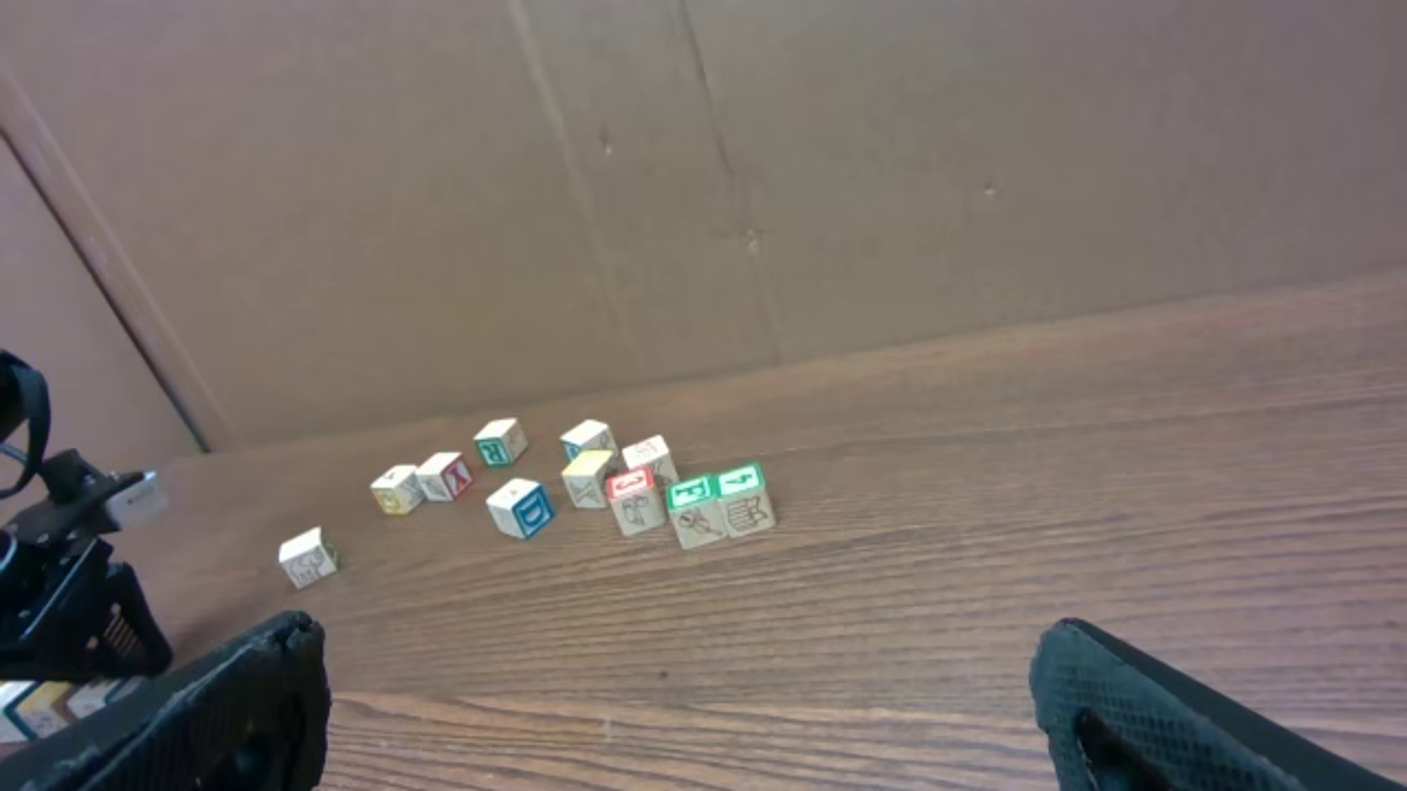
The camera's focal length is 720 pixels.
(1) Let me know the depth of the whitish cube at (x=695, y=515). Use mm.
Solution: Estimated at 433 millimetres.
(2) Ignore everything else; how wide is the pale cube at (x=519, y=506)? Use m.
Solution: The pale cube at (x=519, y=506): about 0.040 metres.
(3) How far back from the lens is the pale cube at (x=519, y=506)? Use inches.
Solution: Looks like 19.8 inches.
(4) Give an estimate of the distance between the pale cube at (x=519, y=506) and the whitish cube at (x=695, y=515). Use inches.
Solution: Roughly 5.6 inches.
